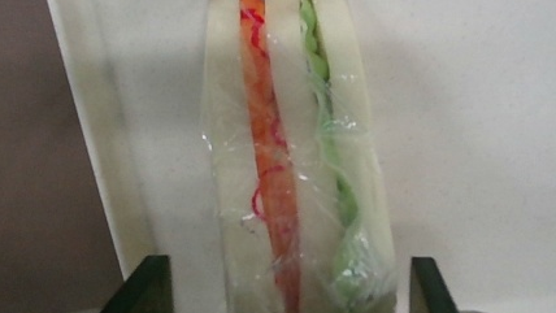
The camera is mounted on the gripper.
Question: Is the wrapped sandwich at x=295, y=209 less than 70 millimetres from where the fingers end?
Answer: yes

